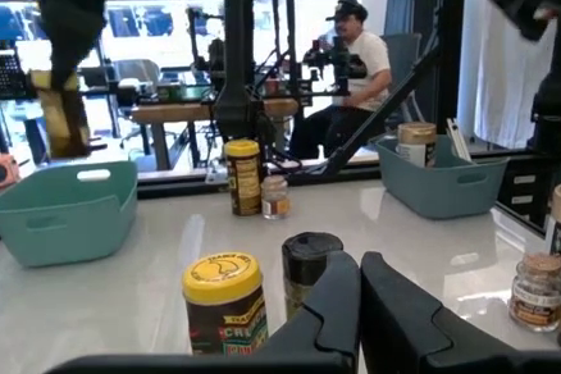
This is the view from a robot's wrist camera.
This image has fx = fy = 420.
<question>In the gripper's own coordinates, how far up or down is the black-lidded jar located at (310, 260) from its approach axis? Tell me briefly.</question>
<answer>You'd move 83 millimeters down.</answer>
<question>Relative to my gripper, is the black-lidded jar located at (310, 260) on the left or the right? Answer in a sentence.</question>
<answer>The side of the gripper that the black-lidded jar located at (310, 260) is on is the left.</answer>
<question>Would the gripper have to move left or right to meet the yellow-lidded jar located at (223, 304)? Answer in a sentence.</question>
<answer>The yellow-lidded jar located at (223, 304) is positioned to the gripper's left.</answer>
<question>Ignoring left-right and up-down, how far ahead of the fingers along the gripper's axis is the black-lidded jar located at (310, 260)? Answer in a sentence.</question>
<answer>Depth-wise, along the approach, the black-lidded jar located at (310, 260) lies in front of the fingers by 164 millimeters.</answer>
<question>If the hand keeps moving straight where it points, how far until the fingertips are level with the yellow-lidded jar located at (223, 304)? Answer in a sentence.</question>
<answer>The remaining forward travel before the fingers are even with the yellow-lidded jar located at (223, 304) is 115 millimeters.</answer>
